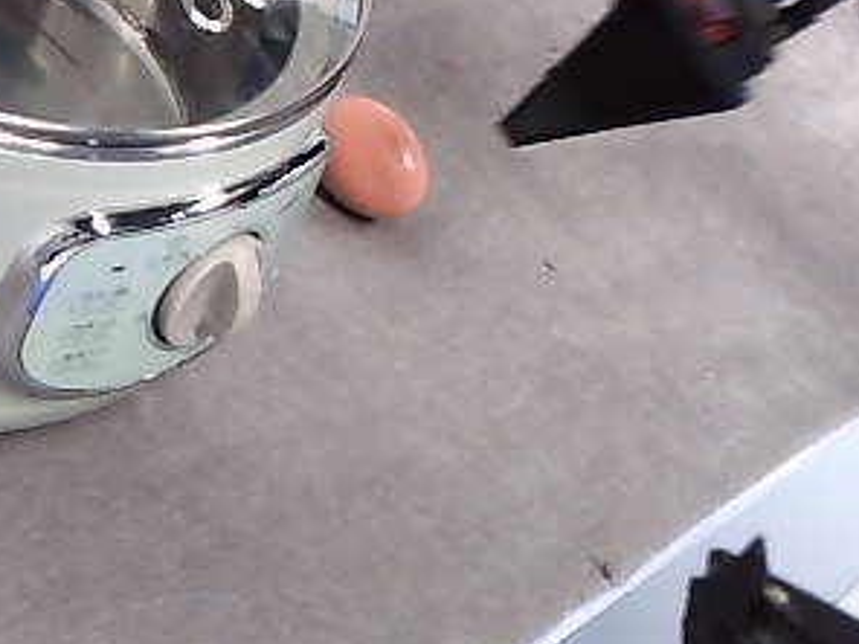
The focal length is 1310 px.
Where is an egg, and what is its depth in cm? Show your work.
Pixel: (378, 175)
Opposite edges: (375, 100), (375, 216)
Span in pixels = 216 - 100 = 116 px
Physical span: about 5.1 cm
Depth = focal length * physical span / span in pixels = 1310 * 5.1 / 116 = 57.6 cm
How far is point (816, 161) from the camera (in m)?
0.77
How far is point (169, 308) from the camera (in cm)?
36.2
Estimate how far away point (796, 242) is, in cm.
70.6
